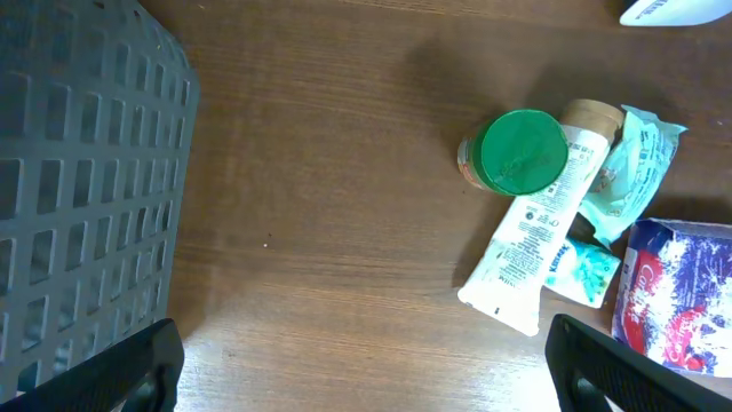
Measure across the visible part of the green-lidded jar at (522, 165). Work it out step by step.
Physical span ≈ 6.3 cm
Endpoints: (493, 120), (538, 190)
Apparent span = √((538 - 493)² + (190 - 120)²) = 83 px
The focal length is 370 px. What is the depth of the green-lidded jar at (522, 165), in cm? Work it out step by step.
Distance = focal length · physical span / apparent span = 370 · 6.3 / 83 = 28.1 cm
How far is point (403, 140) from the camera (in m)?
0.36
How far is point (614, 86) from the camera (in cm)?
35.2
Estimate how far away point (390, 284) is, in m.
0.38
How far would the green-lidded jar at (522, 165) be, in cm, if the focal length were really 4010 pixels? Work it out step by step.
Distance = focal length · physical span / apparent span = 4010 · 6.3 / 83 = 304.4 cm
